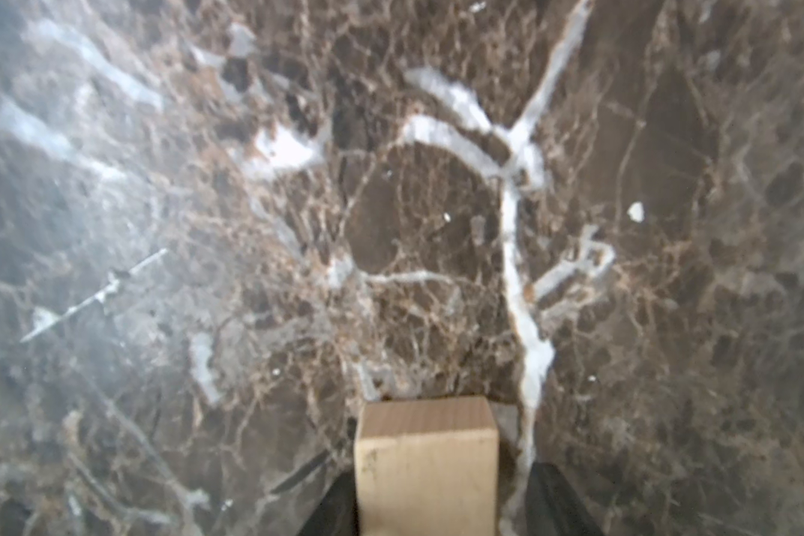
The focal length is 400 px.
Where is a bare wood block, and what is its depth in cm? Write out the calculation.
Location: (427, 444)
Opposite edges: (358, 508), (496, 508)
Span in the image = 496 - 358 = 138 px
Real span ≈ 2.8 cm
Distance = focal length * real span / span in the image = 400 * 2.8 / 138 = 8.1 cm
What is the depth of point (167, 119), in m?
0.078
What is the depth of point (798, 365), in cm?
10.5
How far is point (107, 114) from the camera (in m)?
0.076
